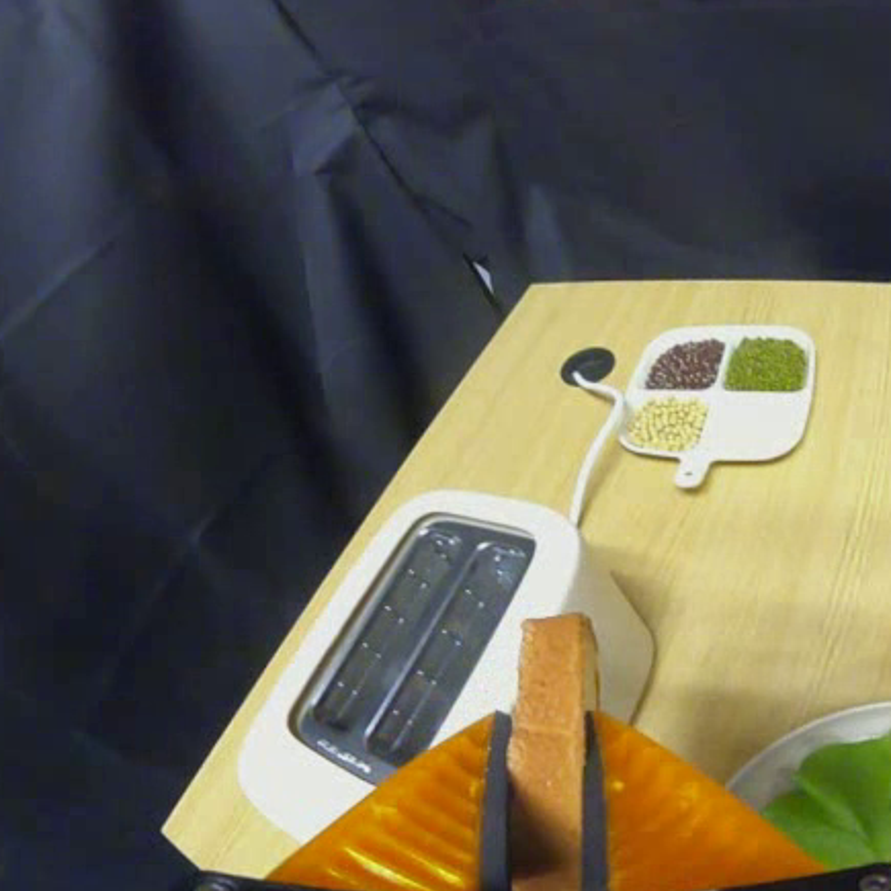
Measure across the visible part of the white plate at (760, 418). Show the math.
Physical span ≈ 15.2 cm
Edges: (626, 402), (807, 410)
Span in pixels = √((807 − 626)² + (410 − 402)²) = 181 px
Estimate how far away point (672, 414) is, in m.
0.540
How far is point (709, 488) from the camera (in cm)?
49.3
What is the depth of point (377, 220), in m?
0.904
